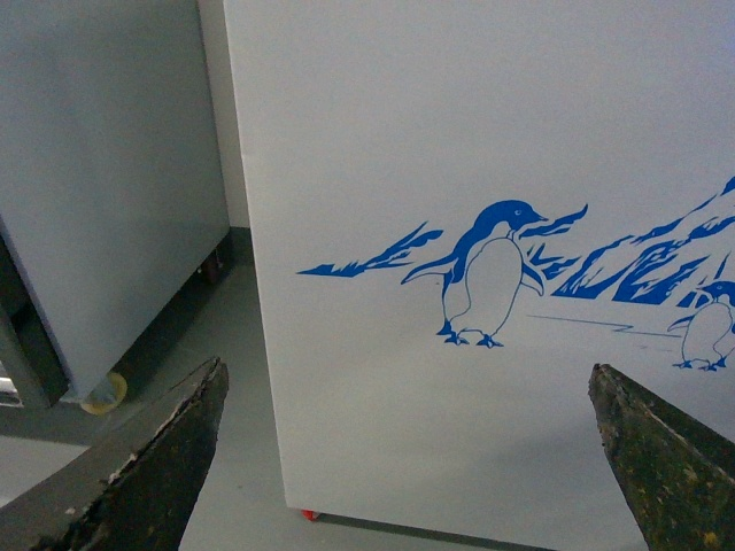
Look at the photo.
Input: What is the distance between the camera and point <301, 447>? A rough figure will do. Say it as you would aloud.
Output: forty-nine centimetres
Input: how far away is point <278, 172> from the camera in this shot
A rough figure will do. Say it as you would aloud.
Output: thirty-three centimetres
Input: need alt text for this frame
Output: A white panel printed with blue penguins and icy peaks, seen between two dark, worn gripper fingers.
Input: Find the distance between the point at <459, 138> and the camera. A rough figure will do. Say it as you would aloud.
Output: thirty centimetres
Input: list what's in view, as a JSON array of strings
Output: ["white box-like unit", "blue penguin artwork", "grey panel", "grey floor", "yellowish round item at the base of the grey panel", "small red part under the white unit", "two gripper fingers"]
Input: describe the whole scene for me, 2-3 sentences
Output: A large white box-like unit with a blue drawing on its side fills most of the view, standing on a grey floor. To the left is a plain grey panel, with a gap between the two. Two dark, scuffed gripper fingers poke in from the lower left and lower right.
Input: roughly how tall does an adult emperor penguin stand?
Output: An adult emperor penguin stands roughly 1.1 to 1.2 m tall.
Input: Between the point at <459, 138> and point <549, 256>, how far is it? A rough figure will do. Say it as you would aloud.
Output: eleven centimetres
